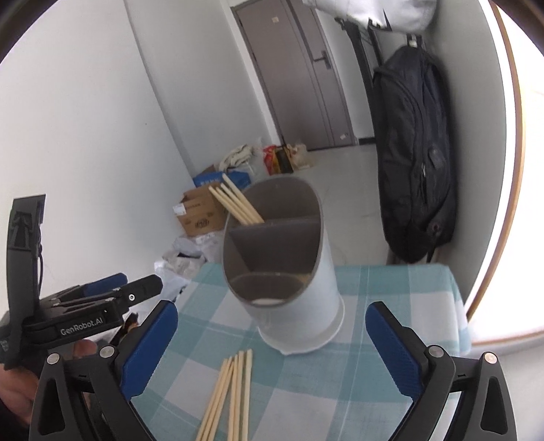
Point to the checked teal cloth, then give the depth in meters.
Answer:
(395, 294), 0.255 meters

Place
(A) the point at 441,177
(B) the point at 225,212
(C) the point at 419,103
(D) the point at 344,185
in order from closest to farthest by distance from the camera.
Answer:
1. (C) the point at 419,103
2. (A) the point at 441,177
3. (B) the point at 225,212
4. (D) the point at 344,185

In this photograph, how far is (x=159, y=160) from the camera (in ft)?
3.803

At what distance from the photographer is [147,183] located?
1084 millimetres

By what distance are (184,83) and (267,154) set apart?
3.032 ft

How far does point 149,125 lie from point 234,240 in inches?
47.60

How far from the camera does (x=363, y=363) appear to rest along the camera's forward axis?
0.194 meters

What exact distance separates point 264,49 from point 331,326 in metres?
2.634

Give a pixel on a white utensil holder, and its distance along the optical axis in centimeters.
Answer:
[299,312], 19.1 centimeters

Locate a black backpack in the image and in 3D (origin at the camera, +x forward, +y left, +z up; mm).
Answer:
(413, 158), at (316, -236, 108)

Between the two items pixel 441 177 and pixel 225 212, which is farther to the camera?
pixel 225 212

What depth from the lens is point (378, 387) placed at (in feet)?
0.535

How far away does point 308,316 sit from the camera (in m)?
0.199

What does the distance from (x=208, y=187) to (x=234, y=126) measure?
0.889m

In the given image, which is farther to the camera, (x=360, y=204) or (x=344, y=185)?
(x=344, y=185)

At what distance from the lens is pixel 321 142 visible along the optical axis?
2.412 m

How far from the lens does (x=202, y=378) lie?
0.230 meters

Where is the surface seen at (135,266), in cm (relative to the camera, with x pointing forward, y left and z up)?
(98.2, 69.6, -22.5)

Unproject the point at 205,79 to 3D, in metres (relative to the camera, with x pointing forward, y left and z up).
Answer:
(1.530, 0.536, 1.166)

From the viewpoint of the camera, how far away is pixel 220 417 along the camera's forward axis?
0.578ft
